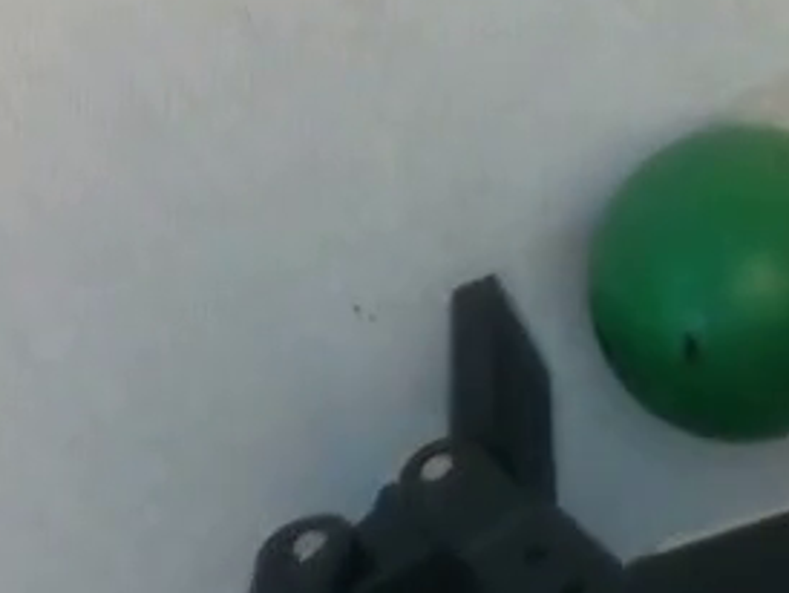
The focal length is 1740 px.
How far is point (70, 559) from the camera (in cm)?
30.5
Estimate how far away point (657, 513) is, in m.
0.296
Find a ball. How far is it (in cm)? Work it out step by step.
Location: (738, 280)
Edge pixels: (741, 122), (741, 441)
Apparent size = 441 - 122 = 319 px
Actual size ≈ 4.4 cm
Depth = focal length * actual size / apparent size = 1740 * 4.4 / 319 = 24.0 cm
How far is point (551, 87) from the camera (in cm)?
25.6
